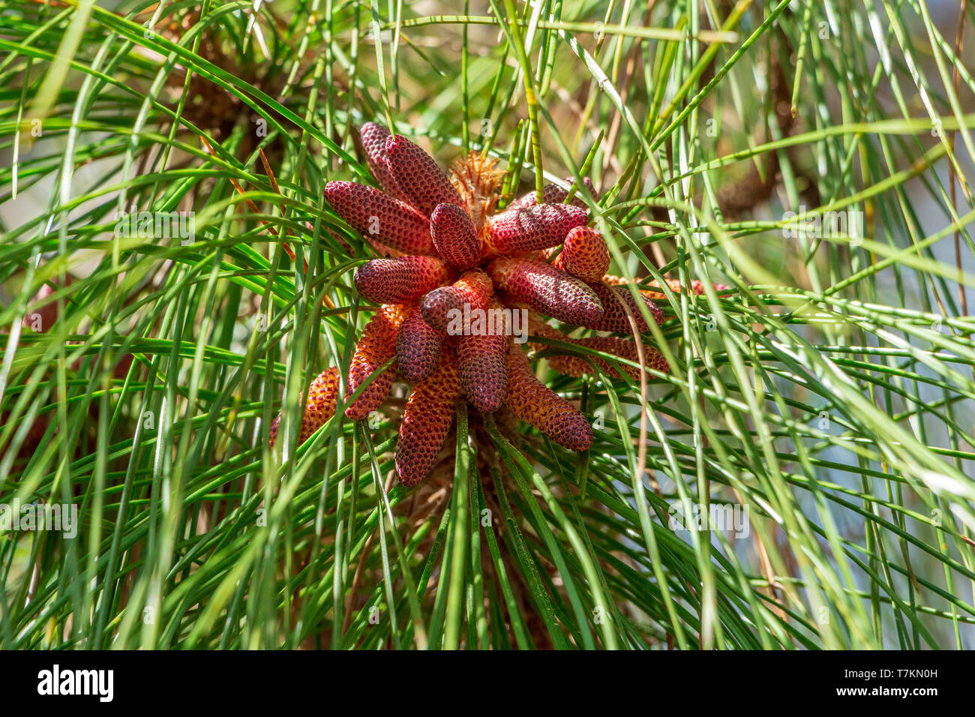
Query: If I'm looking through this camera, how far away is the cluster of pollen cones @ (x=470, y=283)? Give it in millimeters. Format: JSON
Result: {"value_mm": 231}
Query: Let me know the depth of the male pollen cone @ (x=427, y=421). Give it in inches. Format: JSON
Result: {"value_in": 9.0}
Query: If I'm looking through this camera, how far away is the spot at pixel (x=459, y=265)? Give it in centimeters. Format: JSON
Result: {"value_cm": 23.9}
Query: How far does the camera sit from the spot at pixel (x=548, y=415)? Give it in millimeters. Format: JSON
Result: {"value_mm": 228}
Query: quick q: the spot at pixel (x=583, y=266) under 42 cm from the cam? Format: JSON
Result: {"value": true}
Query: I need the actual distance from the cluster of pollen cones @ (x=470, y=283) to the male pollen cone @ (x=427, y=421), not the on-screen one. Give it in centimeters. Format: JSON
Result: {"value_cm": 3.1}
